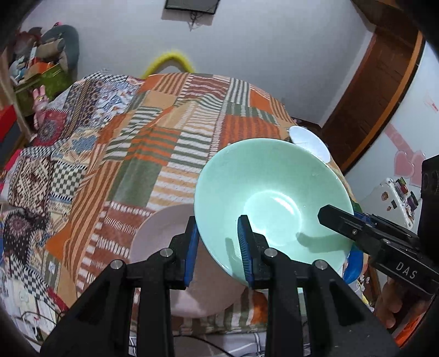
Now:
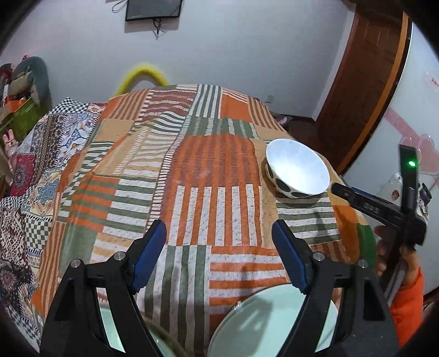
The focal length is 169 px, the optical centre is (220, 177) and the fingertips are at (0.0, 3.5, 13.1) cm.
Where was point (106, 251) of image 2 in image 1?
[171, 180]
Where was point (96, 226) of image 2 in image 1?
[161, 161]
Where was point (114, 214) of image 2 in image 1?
[177, 155]
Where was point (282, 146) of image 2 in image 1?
[299, 130]
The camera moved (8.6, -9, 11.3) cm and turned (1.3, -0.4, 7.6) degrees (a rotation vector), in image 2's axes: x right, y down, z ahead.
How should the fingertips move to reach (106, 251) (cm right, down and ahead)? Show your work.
Same point in image 1: (171, 180)
Lens distortion: too large to triangulate
Depth by eye ≈ 19.7 cm
Right of the camera ≈ -17.4 cm
Down from the camera ≈ 11.3 cm
From the fingertips = (right, down, depth) − fingertips = (-17.4, 11.3, 19.7) − (0.0, 3.5, 13.1) = (-17.4, 7.8, 6.6) cm
Is that point where the fingertips would close? no
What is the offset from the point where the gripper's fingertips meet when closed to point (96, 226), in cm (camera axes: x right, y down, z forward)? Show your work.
Same point in image 1: (161, 161)
Lens distortion: too large to triangulate
Depth by eye ≈ 21.7 cm
Right of the camera ≈ -20.6 cm
Down from the camera ≈ 8.1 cm
From the fingertips = (right, down, depth) − fingertips = (-20.6, 8.1, 21.7) − (0.0, 3.5, 13.1) = (-20.6, 4.6, 8.6) cm
Is that point where the fingertips would close? no
